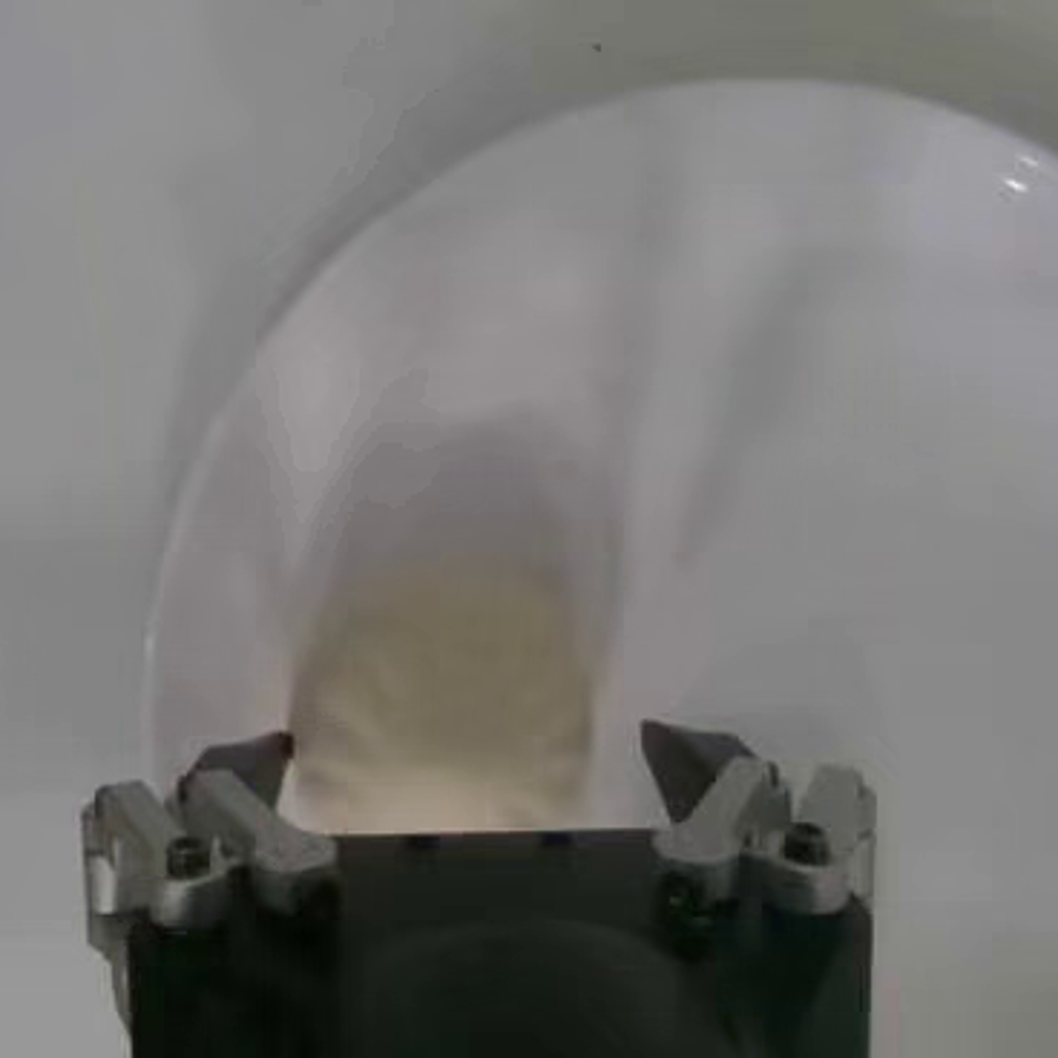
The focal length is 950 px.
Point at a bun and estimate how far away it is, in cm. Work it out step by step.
Position in the image: (447, 691)
Opposite edges: (297, 700), (593, 700)
Size in the image = 593 − 297 = 296 px
Physical size ≈ 8.2 cm
Depth = focal length × physical size ÷ size in the image = 950 × 8.2 ÷ 296 = 26.3 cm
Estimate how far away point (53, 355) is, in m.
0.260
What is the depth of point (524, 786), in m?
0.272
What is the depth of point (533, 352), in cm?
25.6
